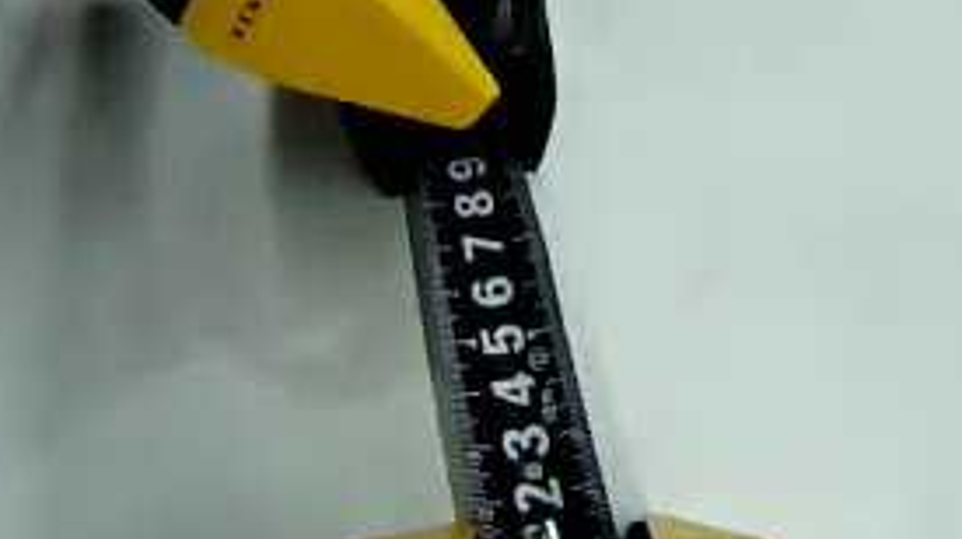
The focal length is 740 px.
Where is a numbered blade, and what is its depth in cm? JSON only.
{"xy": [533, 498], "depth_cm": 11.2}
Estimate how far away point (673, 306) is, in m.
0.148
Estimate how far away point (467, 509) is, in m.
0.116
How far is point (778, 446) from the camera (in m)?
0.132
